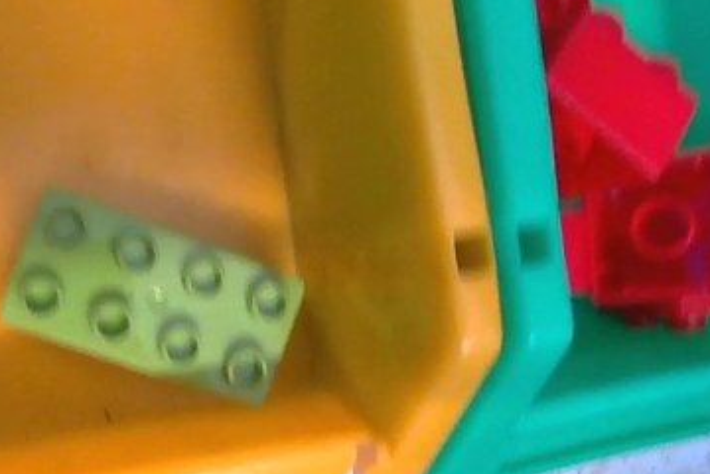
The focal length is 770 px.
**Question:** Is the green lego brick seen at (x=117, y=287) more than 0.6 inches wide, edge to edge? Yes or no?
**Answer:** yes

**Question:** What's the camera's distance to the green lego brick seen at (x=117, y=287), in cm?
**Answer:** The camera is 17.0 centimeters from the green lego brick seen at (x=117, y=287).

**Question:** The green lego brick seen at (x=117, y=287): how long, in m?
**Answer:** Best guess, 0.062 meters.

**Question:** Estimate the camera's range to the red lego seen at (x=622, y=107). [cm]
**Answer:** Approximately 14.5 centimeters.

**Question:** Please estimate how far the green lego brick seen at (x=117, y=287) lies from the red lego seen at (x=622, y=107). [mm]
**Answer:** Straight line: 108 millimeters.

